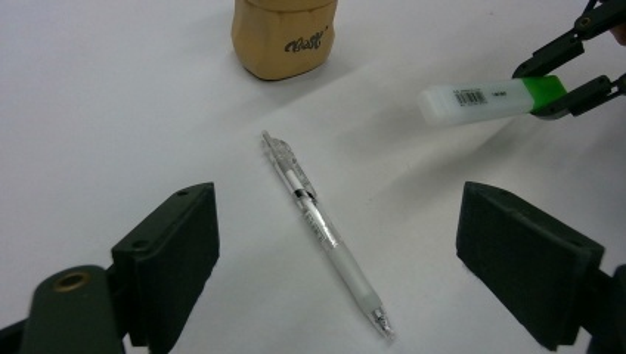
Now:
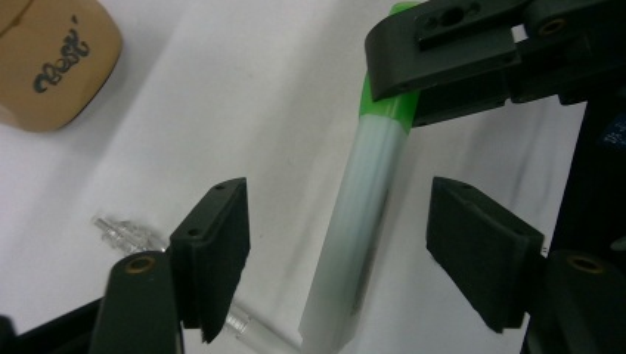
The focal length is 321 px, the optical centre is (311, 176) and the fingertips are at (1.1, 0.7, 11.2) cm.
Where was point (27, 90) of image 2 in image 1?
[282, 45]
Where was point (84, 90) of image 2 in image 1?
[298, 67]
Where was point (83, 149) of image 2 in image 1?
[273, 98]
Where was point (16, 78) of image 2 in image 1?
[285, 35]
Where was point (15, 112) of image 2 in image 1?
[264, 54]
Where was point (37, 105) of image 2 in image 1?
[278, 57]
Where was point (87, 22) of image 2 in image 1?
[327, 34]
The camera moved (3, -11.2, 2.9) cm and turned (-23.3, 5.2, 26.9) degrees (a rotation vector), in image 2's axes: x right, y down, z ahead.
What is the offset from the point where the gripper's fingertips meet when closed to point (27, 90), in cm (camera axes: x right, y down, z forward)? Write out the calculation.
Match in image 1: (282, 45)
Lens distortion: small
Corrected for the turn = (282, 45) rotated by (23.3, -5.2, -26.9) degrees = (128, -101)
Shift in y = -101 - 90 = -191 px
Pixels from centre = -101 - 176 = -277 px
Depth = (focal length × move down - pixels from centre × move ahead) / shift = (321 × (-11.2) - (-277) × 2.9) / (-191) = (-3595.2 - (-803.3)) / (-191) = -2791.9 / (-191) = 14.6 cm
Right of the camera ≈ -13.1 cm
Down from the camera ≈ -4.0 cm
Offset = (right, down, depth) - fingertips = (-13.1, -4.0, 14.6) - (1.1, 0.7, 11.2) = (-14.2, -4.7, 3.4) cm
Between the fingers? no
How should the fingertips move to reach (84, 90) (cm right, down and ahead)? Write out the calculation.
Match in image 1: (298, 67)
Lens distortion: small
Corrected for the turn = (298, 67) rotated by (23.3, -5.2, -26.9) degrees = (164, -78)
Shift in y = -78 - 90 = -168 px
Pixels from centre = -78 - 176 = -254 px
Depth = (focal length × move down - pixels from centre × move ahead) / shift = (321 × (-11.2) - (-254) × 2.9) / (-168) = (-3595.2 - (-736.6)) / (-168) = -2858.6 / (-168) = 17.0 cm
Right of the camera ≈ -12.2 cm
Down from the camera ≈ -4.6 cm
Offset = (right, down, depth) - fingertips = (-12.2, -4.6, 17.0) - (1.1, 0.7, 11.2) = (-13.3, -5.3, 5.8) cm
Between the fingers? no
